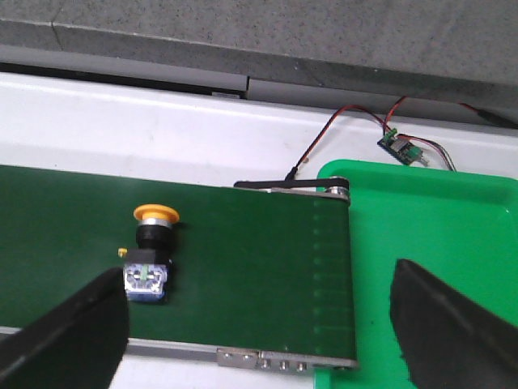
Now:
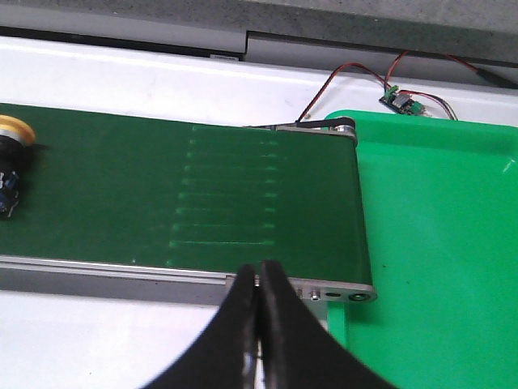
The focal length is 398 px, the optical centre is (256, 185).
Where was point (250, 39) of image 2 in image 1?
[251, 80]
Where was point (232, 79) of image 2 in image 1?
[233, 120]
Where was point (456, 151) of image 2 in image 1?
[451, 200]
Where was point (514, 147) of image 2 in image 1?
[508, 197]
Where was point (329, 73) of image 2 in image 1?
[328, 113]
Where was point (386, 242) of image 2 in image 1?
[376, 298]
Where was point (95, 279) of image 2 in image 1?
hidden
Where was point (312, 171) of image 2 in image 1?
[304, 237]
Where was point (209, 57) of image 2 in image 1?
[211, 94]
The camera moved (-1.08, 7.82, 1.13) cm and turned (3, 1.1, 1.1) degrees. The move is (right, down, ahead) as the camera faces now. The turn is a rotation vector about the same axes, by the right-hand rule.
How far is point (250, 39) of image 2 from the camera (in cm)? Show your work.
Match in image 1: (251, 80)
Lens distortion: small
Without the rotation = (251, 80) rotated by (-3, -1.1, -1.1) degrees = (242, 102)
Shift in y = 102 − 39 = 63 px
Pixels from centre = 102 − 185 = -83 px
Depth = (focal length × move down − pixels from centre × move ahead) ÷ shift = (398 × 7.82 − (-83) × 1.13) ÷ 63 = (3112.36 − (-93.79)) ÷ 63 = 3206.15 ÷ 63 = 50.9 cm
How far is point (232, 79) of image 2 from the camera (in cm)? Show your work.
Match in image 1: (233, 120)
Lens distortion: small
Without the rotation = (233, 120) rotated by (-3, -1.1, -1.1) degrees = (224, 142)
Shift in y = 142 − 79 = 63 px
Pixels from centre = 142 − 185 = -43 px
Depth = (focal length × move down − pixels from centre × move ahead) ÷ shift = (398 × 7.82 − (-43) × 1.13) ÷ 63 = (3112.36 − (-48.59)) ÷ 63 = 3160.95 ÷ 63 = 50.2 cm
